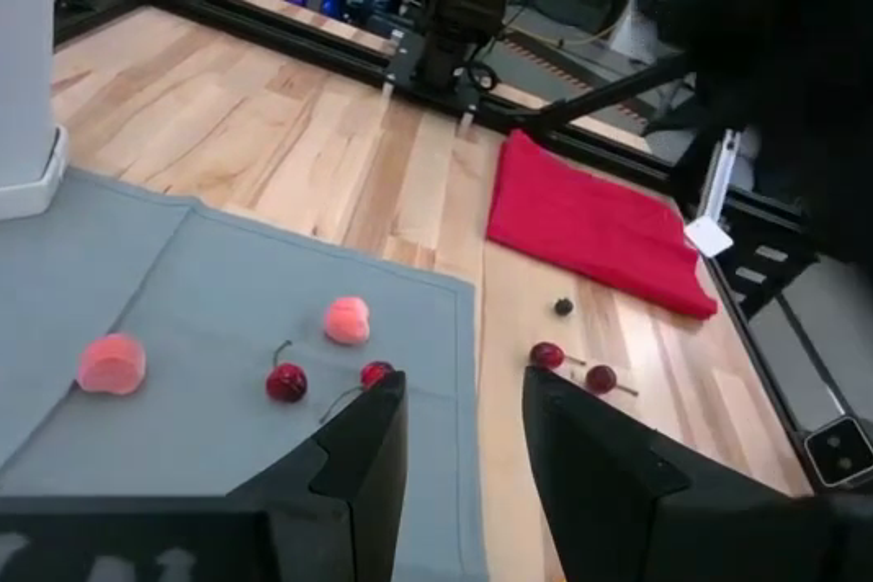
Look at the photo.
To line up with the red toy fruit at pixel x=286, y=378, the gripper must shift left.
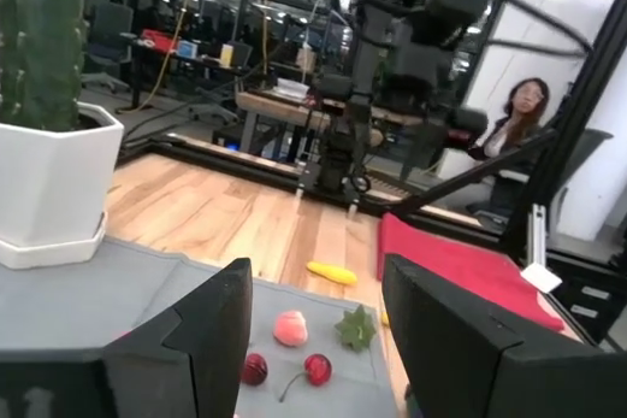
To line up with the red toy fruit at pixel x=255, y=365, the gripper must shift left.
